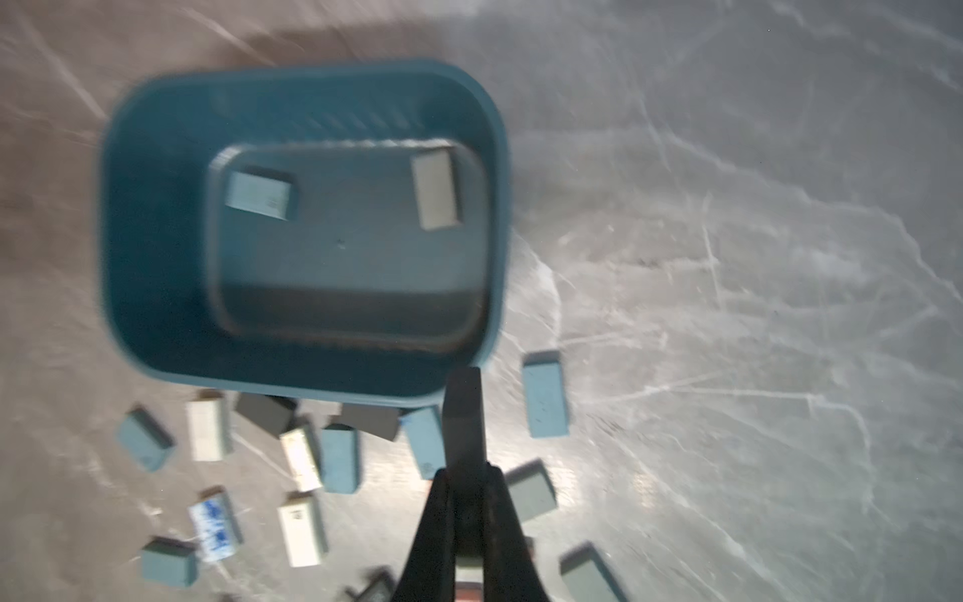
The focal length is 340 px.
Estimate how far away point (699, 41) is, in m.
0.20
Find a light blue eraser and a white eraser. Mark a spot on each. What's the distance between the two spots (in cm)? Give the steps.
Light blue eraser: at (539, 374), depth ≈ 21.9 cm
White eraser: at (429, 164), depth ≈ 22.1 cm
Difference in the image plane ≈ 14.7 cm
Depth difference = 22.1 − 21.9 = 0.2 cm
Total distance = √(difference in the image plane² + depth difference²) = √(14.7² + 0.2²) = 14.7 cm
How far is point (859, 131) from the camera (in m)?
0.19
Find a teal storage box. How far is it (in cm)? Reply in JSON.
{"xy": [282, 283], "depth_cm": 25.2}
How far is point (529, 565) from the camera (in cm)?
6.2
